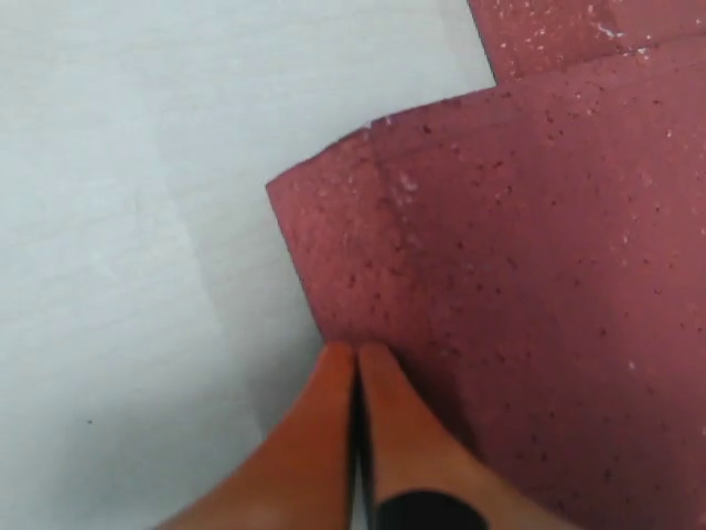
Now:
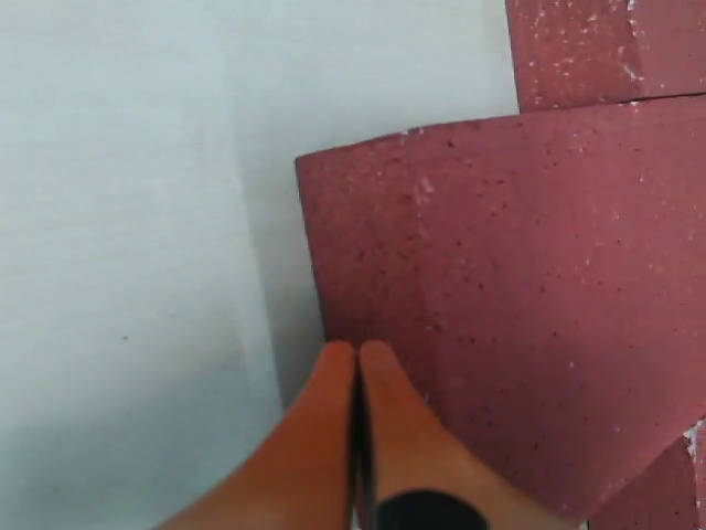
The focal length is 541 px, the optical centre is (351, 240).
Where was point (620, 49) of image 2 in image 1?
[590, 8]
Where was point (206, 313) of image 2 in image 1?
[172, 382]
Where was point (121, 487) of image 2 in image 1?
out of view
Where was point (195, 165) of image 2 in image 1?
[136, 229]
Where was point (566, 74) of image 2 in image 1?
[540, 48]
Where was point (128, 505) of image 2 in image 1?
out of view
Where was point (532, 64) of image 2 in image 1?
[504, 46]
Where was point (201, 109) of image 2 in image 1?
[134, 172]
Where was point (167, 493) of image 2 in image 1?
out of view
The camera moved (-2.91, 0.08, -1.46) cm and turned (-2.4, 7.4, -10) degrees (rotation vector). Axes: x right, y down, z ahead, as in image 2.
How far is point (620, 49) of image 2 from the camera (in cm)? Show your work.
Match in image 1: (590, 8)
Lens distortion: small
With the camera's turn undone = (590, 8) rotated by (2.4, -7.4, 10) degrees = (551, 31)
Shift in x = 551 - 620 = -69 px
Pixels from centre = 551 - 351 = 200 px
Depth = (focal length · move right - pixels from centre · move ahead) / shift = (541 · (-2.91) - 200 · (-1.46)) / (-69) = (-1574.31 - (-292)) / (-69) = -1282.31 / (-69) = 18.6 cm
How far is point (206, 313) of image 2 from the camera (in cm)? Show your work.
Match in image 1: (172, 382)
Lens distortion: small
With the camera's turn undone = (172, 382) rotated by (2.4, -7.4, 10) degrees = (71, 324)
Shift in x = 71 - 206 = -135 px
Pixels from centre = 71 - 351 = -280 px
Depth = (focal length · move right - pixels from centre · move ahead) / shift = (541 · (-2.91) - (-280) · (-1.46)) / (-135) = (-1574.31 - 408.8) / (-135) = -1983.11 / (-135) = 14.7 cm
